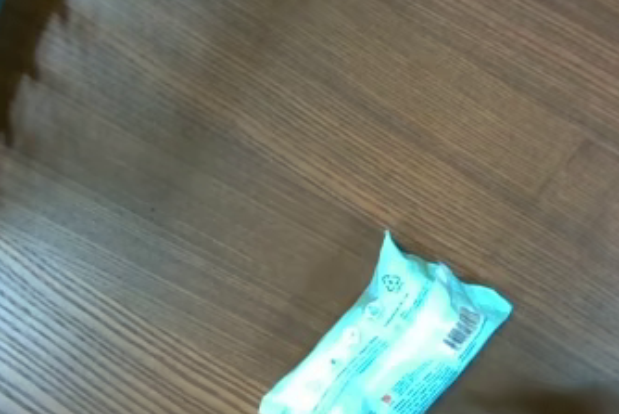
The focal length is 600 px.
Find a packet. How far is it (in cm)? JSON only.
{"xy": [410, 335], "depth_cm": 32.2}
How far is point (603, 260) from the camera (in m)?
0.34
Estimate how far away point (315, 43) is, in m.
0.32
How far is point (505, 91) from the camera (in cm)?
32.0
